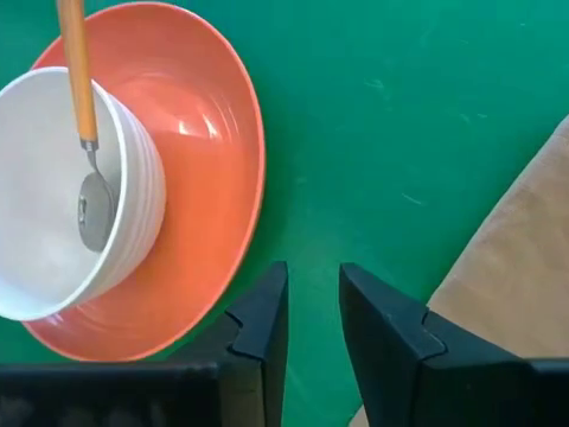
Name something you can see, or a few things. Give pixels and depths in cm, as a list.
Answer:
- yellow-orange-handled spoon (84, 107): 21.4 cm
- cream bowl (16, 225): 26.4 cm

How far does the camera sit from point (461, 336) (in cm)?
6.6

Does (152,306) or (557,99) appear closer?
(557,99)

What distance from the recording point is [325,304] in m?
0.226

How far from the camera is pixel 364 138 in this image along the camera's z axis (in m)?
0.227

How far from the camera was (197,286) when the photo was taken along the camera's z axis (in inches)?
9.48

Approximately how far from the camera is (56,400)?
3.5 centimetres

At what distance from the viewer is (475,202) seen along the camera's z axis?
0.659 ft

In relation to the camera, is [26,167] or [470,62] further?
[26,167]

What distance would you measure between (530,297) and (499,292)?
0.013m

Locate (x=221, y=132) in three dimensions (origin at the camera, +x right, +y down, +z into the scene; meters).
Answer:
(-0.042, -0.053, 0.254)

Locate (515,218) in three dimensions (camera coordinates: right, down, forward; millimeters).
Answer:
(111, 3, 185)

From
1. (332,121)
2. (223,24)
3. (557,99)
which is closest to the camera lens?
(557,99)

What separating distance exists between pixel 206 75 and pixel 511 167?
0.631 ft

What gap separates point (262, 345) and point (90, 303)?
0.845ft

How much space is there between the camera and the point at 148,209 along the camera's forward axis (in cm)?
21.9

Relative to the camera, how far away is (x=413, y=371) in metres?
0.063

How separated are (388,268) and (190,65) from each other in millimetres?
188
